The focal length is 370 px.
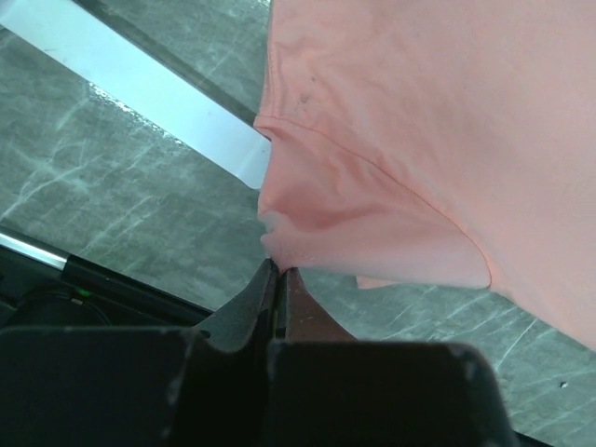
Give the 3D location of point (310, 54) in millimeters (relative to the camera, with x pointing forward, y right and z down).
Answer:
(209, 8, -99)

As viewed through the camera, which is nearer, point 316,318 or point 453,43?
point 316,318

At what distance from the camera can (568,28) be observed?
8.64 inches

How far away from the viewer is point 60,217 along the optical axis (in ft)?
0.78

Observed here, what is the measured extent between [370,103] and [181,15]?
0.12m

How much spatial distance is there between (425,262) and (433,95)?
0.11 metres

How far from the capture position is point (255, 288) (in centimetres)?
11.0

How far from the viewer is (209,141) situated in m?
0.21

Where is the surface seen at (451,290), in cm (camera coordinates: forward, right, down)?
(29.7, 12.6, 5.2)

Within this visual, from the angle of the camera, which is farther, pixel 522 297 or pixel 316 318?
pixel 522 297

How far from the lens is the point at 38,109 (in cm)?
20.9

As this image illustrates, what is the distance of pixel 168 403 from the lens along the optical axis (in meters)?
0.03

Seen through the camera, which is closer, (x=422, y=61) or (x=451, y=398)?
(x=451, y=398)

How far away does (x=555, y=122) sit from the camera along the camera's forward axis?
0.24m

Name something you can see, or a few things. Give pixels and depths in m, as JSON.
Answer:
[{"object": "pink t-shirt", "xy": [391, 140], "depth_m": 0.230}]

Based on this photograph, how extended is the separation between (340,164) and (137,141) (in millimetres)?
126

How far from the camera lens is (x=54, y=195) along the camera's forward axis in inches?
9.08

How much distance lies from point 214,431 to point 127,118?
0.21 meters
